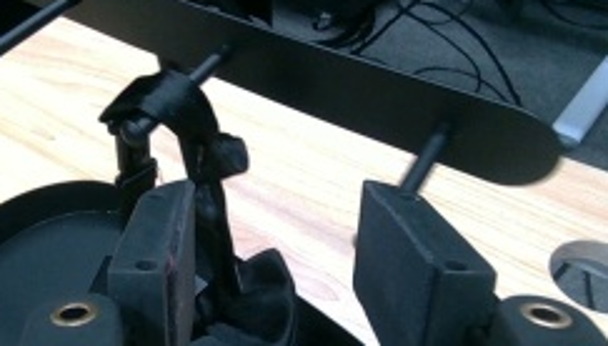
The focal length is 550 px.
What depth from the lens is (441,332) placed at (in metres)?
0.078

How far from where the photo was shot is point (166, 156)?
0.398 m

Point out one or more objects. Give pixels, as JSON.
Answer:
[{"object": "tray", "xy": [13, 322]}]

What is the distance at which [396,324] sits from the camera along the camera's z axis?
0.292ft

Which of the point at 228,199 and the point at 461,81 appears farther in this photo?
the point at 461,81

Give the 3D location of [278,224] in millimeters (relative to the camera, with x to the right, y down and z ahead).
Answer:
(-17, 33, 349)

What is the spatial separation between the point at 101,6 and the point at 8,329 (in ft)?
0.696

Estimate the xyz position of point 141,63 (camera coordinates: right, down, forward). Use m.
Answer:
(-0.148, -0.099, 0.485)

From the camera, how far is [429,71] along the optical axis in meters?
1.555

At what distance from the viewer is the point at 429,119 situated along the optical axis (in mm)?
138

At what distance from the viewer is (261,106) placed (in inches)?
17.07

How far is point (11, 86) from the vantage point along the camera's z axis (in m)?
0.467

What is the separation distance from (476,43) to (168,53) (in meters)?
1.589

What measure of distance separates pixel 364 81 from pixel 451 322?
3.02 inches

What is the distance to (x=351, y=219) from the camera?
0.351m

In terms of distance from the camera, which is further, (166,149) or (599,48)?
(599,48)

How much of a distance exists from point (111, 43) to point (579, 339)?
1.680 feet

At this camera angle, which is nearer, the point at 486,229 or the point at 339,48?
the point at 486,229
